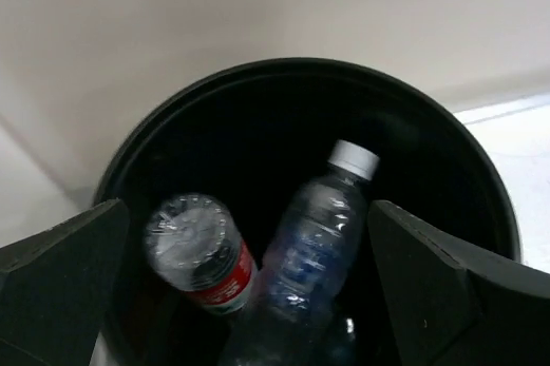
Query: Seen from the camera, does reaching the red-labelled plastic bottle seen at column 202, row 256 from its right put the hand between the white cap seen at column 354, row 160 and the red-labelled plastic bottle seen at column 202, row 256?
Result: yes
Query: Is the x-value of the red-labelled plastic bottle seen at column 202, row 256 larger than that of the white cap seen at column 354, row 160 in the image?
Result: no
